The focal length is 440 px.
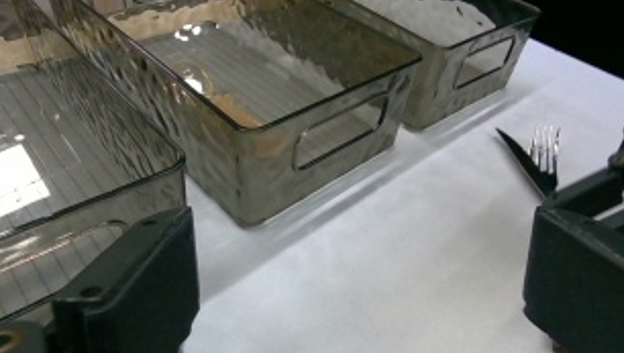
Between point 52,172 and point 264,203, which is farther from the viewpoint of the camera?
point 52,172

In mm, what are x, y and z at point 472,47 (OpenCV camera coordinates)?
(123, -98, 338)

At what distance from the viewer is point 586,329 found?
3.03 inches

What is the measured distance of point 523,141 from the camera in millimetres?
376

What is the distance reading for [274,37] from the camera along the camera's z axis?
415 mm

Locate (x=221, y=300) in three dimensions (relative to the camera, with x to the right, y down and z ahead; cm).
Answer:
(-4.8, 6.6, 23.3)

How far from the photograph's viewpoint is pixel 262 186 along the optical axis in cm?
25.1

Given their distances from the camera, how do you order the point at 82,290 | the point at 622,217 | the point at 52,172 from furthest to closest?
the point at 52,172
the point at 622,217
the point at 82,290

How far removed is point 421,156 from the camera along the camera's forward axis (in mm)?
344

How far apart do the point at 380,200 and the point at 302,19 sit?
0.175 meters

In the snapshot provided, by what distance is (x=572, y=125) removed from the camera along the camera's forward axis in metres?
0.404

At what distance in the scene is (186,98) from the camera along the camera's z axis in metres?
0.252

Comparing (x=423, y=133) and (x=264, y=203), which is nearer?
(x=264, y=203)

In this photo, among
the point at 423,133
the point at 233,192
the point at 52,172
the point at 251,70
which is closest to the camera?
the point at 233,192

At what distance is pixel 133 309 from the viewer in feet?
0.227

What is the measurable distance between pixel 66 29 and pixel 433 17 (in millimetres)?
351

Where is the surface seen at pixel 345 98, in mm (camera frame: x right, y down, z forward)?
(20, -45, 258)

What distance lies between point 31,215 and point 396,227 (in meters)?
0.220

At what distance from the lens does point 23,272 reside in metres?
0.232

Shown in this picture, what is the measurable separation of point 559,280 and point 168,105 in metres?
0.244

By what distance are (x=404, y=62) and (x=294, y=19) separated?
4.70 inches

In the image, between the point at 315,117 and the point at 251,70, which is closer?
the point at 315,117

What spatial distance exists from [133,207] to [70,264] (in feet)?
0.260
